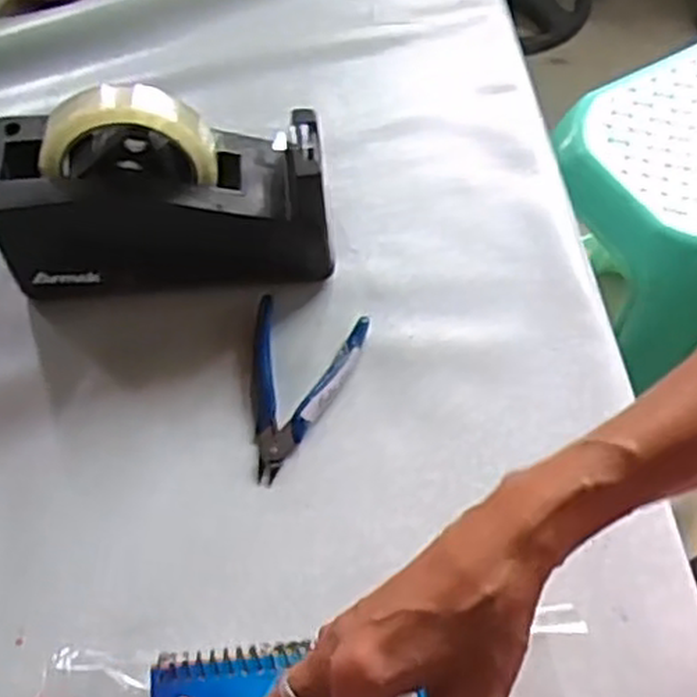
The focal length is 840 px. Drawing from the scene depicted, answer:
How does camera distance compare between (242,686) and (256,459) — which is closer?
(242,686)

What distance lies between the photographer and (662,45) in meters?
1.978

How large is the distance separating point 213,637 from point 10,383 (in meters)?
0.201

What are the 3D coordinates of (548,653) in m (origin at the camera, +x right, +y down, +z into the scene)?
(0.102, 0.156, 0.433)

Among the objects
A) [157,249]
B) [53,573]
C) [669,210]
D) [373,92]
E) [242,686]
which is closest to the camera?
[242,686]

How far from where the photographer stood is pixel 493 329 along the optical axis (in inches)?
21.30

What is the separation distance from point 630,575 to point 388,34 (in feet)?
1.485

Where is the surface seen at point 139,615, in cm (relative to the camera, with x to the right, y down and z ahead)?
(-11.1, 14.2, 44.0)

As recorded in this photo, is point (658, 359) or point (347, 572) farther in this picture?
point (658, 359)

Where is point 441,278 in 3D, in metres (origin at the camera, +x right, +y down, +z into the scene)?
(0.061, -0.046, 0.558)

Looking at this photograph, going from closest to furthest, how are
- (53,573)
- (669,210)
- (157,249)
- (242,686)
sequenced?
1. (242,686)
2. (53,573)
3. (157,249)
4. (669,210)

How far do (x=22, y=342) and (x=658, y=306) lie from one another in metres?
0.700

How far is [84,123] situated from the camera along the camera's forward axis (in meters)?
0.457

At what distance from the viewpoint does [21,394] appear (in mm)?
501

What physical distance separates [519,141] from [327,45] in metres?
0.185

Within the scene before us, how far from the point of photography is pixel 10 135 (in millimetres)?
496

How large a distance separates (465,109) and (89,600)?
0.436 meters

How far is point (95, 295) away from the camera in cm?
53.3

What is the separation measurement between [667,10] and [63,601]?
6.468ft

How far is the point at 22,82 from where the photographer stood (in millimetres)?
637

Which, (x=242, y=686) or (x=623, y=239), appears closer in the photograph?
(x=242, y=686)

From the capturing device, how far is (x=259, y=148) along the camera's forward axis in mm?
526

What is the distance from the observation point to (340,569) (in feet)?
1.494
